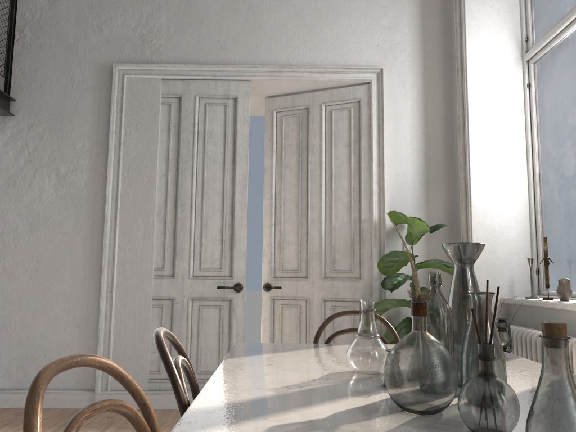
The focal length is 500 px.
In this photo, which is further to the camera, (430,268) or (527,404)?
(430,268)

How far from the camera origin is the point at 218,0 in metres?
4.51

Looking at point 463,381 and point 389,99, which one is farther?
point 389,99

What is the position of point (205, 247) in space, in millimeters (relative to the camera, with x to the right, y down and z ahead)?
(-708, 231, 4288)

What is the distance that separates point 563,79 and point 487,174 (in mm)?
851

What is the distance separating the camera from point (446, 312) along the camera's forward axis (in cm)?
124

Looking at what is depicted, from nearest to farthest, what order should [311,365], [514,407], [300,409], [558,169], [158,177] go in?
[514,407] < [300,409] < [311,365] < [558,169] < [158,177]

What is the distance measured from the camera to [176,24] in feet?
14.7

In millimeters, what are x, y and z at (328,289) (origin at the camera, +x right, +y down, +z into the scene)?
(353, 611, 4377)

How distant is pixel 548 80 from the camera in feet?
12.4

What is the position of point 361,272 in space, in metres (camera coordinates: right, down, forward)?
(0.63, 0.45, 4.27)

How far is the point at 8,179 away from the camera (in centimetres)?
429

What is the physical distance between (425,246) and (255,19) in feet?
8.24

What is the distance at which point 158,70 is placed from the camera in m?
4.42

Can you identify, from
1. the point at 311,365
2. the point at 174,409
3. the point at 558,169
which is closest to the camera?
the point at 311,365

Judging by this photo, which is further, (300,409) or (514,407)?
(300,409)

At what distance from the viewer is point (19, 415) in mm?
3815

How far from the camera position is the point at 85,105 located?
4381mm

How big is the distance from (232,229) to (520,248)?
2.34 meters

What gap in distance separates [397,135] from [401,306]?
1.50 metres

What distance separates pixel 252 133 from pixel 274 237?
40240 mm

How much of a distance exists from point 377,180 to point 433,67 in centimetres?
116

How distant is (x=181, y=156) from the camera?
4355 mm
